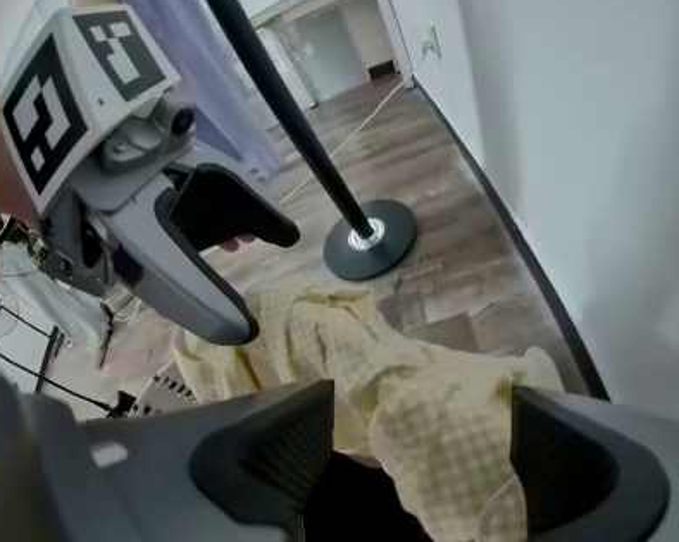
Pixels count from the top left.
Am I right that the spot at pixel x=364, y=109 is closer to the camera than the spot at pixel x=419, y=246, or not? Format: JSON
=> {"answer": false}
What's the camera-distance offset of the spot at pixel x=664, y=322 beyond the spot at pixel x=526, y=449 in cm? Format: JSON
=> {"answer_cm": 5.3}
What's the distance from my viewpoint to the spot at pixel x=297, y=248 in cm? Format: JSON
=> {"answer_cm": 90.5}
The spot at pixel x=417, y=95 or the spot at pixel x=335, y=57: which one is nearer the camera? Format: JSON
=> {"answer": "spot at pixel x=417, y=95"}
